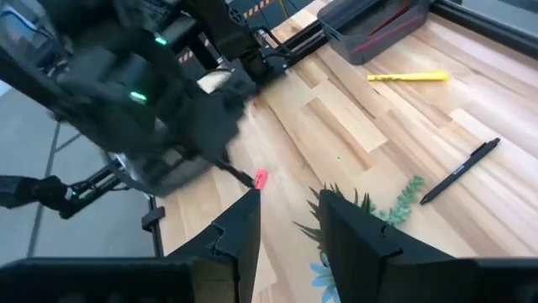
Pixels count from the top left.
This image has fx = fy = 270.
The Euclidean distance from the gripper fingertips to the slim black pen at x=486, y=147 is 0.42 m.
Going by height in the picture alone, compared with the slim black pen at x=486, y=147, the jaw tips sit lower.
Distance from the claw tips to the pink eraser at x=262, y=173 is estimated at 0.43 m.
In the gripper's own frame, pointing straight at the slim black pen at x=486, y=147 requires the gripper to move down.
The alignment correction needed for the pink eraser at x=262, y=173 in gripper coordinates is 0.02 m left and 0.17 m down.
